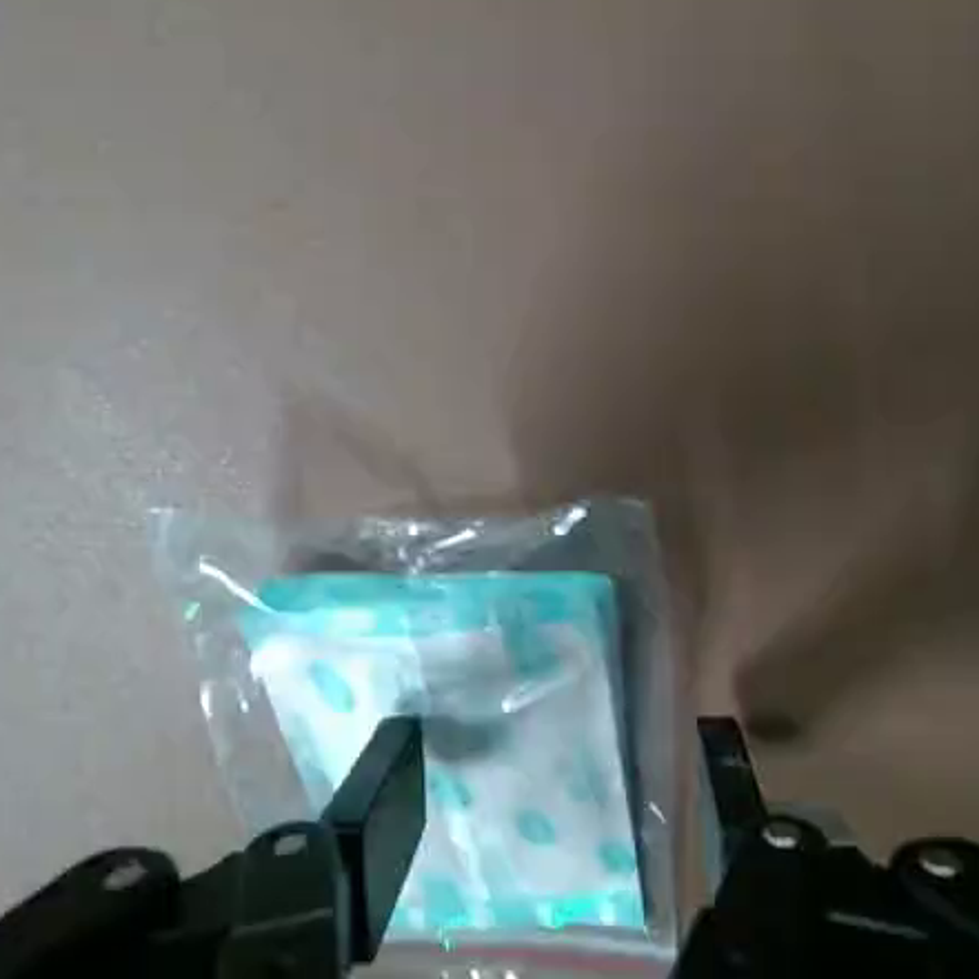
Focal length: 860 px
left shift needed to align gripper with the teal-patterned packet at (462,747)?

Yes.

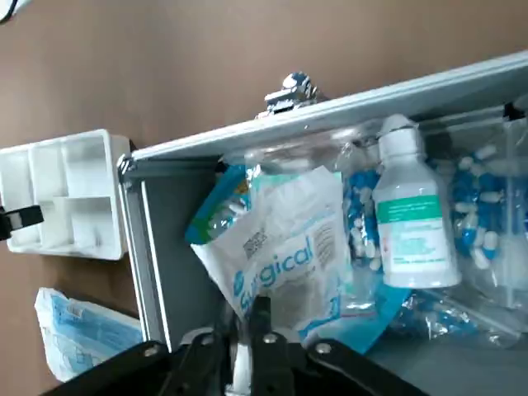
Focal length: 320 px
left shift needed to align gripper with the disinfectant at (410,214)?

No.

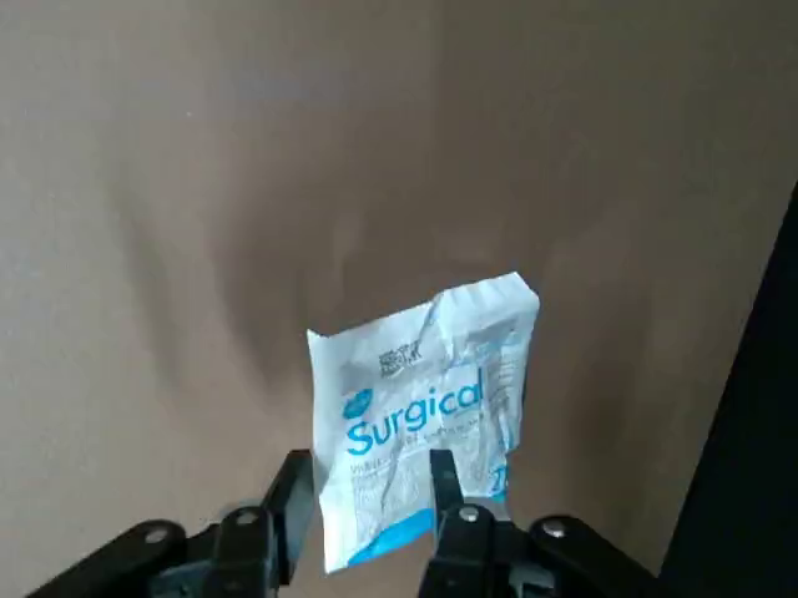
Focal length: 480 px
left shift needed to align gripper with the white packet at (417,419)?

No.

